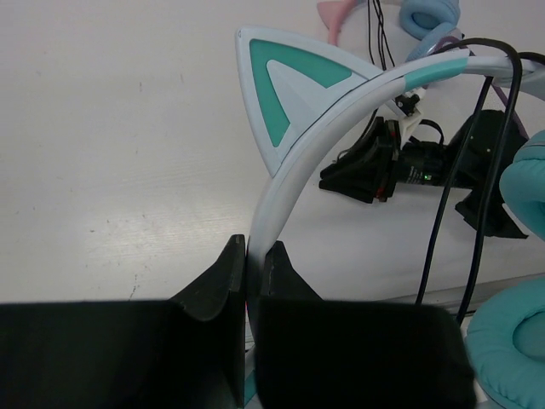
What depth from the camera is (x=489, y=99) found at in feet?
1.806

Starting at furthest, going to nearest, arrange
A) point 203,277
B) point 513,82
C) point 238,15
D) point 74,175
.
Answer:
point 238,15, point 74,175, point 513,82, point 203,277

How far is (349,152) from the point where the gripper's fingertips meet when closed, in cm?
35.2

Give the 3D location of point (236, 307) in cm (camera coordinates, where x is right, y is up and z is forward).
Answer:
(-0.9, -2.4, 8.1)

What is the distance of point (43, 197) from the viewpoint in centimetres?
48.1

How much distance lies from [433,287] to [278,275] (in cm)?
48.6

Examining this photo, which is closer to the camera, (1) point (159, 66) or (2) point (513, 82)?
(2) point (513, 82)

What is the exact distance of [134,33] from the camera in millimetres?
522

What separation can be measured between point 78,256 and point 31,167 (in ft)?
0.488

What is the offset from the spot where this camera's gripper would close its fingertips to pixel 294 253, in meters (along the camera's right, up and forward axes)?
(0.038, -0.051, 0.348)

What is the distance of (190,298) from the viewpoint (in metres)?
0.080

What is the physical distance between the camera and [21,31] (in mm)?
510

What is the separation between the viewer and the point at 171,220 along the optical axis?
1.610ft

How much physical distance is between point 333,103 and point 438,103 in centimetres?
51.1

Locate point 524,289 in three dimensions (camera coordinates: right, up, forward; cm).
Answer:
(12.0, -3.9, 15.8)

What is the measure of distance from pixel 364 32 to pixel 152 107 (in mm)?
365

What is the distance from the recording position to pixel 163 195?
494mm

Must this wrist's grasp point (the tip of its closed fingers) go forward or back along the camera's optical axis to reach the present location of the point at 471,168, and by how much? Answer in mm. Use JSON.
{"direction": "forward", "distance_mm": 234}

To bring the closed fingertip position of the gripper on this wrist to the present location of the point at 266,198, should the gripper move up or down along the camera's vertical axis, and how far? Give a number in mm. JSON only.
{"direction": "up", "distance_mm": 20}

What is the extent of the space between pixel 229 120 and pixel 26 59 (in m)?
0.322

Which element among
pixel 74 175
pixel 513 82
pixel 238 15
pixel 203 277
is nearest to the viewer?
pixel 203 277

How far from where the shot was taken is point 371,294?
0.498 metres

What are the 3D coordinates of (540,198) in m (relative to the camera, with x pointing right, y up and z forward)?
(0.119, 0.004, 0.147)

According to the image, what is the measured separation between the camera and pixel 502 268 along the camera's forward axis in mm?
517

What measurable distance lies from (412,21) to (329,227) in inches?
14.01

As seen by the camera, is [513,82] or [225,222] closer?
[513,82]
